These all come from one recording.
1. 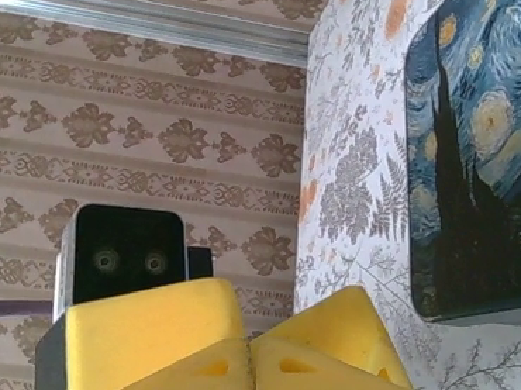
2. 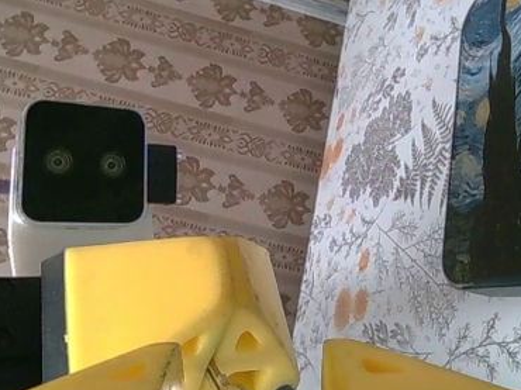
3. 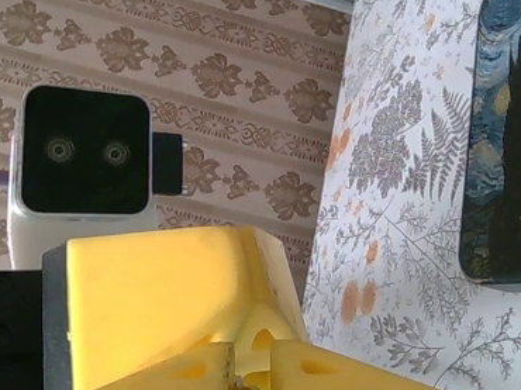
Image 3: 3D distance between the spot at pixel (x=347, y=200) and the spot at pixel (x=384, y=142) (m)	0.089
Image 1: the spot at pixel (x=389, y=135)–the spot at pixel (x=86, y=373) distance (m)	0.386
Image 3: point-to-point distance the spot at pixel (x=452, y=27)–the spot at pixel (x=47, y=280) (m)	0.391
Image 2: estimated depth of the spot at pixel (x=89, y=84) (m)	0.739
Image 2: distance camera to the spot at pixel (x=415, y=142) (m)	0.446
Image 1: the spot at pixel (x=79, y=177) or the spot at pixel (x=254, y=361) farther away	spot at pixel (x=79, y=177)
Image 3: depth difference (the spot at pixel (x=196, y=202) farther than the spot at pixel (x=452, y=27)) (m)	0.306
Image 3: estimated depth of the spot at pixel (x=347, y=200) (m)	0.577
